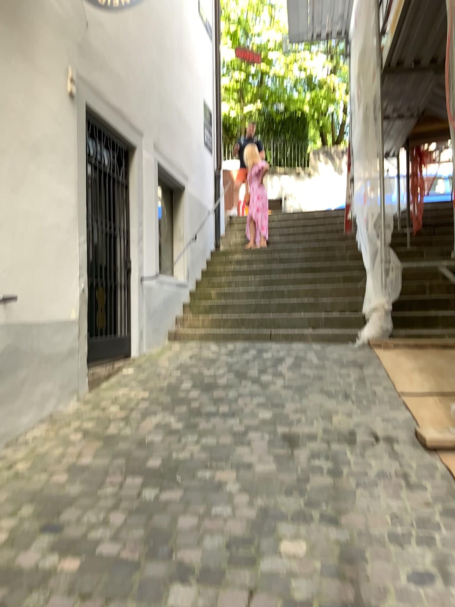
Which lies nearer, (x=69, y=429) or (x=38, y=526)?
(x=38, y=526)

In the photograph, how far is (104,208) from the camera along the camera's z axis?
14.5ft

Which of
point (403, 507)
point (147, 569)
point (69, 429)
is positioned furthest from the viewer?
point (69, 429)

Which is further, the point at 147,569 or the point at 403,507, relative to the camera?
the point at 403,507

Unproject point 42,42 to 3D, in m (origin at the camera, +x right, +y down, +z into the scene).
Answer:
(-1.26, -1.75, 3.42)

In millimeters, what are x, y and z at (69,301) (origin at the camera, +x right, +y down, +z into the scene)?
(-1173, -4, 3709)

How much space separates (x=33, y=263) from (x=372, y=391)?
2486 mm

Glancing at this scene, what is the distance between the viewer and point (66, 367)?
3654 mm

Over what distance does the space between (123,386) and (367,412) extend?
1.96 m

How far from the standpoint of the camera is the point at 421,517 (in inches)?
78.8

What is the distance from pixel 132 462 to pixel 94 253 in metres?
2.19

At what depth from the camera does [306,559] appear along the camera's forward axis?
178 centimetres

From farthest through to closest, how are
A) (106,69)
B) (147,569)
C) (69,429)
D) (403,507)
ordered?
1. (106,69)
2. (69,429)
3. (403,507)
4. (147,569)

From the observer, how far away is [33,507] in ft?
7.34

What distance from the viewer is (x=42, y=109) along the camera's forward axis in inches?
134

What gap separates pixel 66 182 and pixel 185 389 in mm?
1785

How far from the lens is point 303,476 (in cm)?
238

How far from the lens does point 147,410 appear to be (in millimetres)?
3467

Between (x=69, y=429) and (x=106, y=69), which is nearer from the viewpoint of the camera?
(x=69, y=429)

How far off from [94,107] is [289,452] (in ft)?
10.5

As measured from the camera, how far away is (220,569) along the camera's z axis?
1.76 m

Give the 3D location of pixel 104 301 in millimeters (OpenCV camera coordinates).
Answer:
(-1102, -5, 4484)

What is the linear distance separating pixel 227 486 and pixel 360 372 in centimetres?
213
